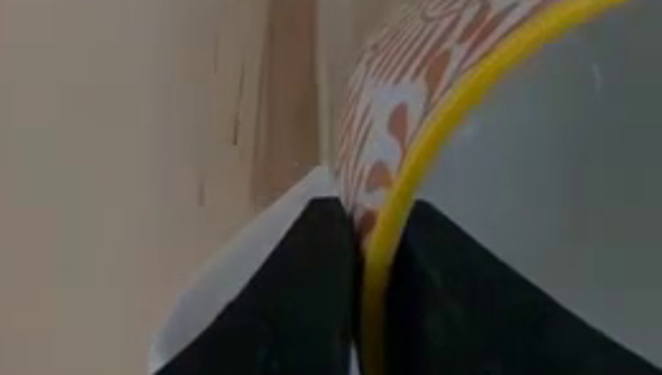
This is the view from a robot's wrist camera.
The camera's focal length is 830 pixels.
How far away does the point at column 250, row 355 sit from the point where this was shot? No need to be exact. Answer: 7 cm
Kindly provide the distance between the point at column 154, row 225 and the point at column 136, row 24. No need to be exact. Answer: 7 cm
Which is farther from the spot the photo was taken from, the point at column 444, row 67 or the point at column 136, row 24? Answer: the point at column 136, row 24
